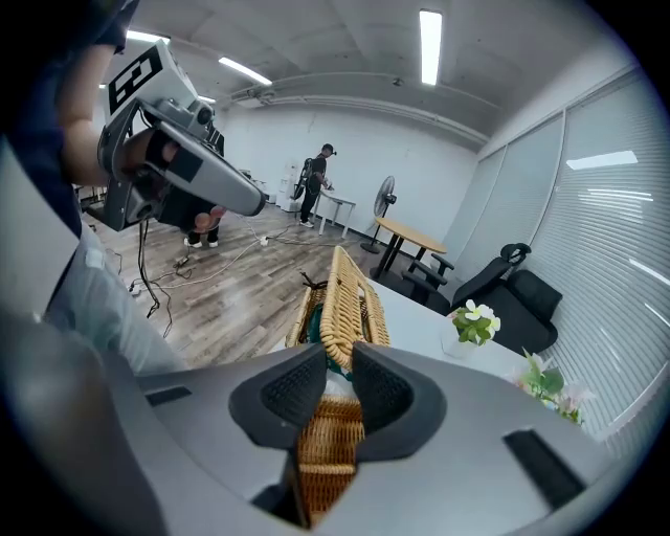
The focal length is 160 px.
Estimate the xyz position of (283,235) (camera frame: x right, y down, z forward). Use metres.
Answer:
(-0.924, -0.512, 2.519)

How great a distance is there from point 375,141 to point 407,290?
3309 mm

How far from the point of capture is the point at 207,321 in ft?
2.988

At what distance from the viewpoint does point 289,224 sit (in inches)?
120.11

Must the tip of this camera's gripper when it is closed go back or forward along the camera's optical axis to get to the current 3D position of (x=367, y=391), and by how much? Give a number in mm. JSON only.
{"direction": "back", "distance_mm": 21}

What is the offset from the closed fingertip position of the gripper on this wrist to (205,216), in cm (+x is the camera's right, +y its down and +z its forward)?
(-11.9, -10.0, 1.4)

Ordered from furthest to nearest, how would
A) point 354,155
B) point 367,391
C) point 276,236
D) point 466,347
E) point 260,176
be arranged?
point 260,176 > point 354,155 > point 276,236 > point 466,347 > point 367,391

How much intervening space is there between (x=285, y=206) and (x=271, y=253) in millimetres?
2383

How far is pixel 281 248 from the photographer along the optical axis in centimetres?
212.3

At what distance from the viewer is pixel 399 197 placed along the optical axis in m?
3.002

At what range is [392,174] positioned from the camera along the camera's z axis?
2.920 meters

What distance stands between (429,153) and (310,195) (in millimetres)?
2545

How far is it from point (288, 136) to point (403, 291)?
4.738 metres

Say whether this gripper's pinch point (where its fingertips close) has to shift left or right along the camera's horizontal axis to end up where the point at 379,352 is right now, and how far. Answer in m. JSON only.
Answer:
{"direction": "right", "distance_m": 0.032}

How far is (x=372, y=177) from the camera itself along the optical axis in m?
3.095

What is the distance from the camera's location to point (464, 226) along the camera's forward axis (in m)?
2.039

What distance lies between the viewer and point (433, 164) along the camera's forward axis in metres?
2.542

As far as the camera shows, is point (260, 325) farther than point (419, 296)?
Yes

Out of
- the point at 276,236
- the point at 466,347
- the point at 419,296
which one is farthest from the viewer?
the point at 276,236

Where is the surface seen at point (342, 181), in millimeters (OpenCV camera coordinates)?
(90, -1918, 3355)

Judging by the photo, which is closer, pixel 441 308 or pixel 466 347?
pixel 466 347

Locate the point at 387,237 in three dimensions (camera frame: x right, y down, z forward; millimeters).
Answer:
(1094, -643, 3424)

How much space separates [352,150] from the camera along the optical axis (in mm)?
3062

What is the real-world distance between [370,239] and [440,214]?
62.05 inches

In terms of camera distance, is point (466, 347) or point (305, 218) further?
point (305, 218)

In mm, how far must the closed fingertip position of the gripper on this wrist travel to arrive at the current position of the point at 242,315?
1256

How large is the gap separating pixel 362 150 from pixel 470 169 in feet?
7.406
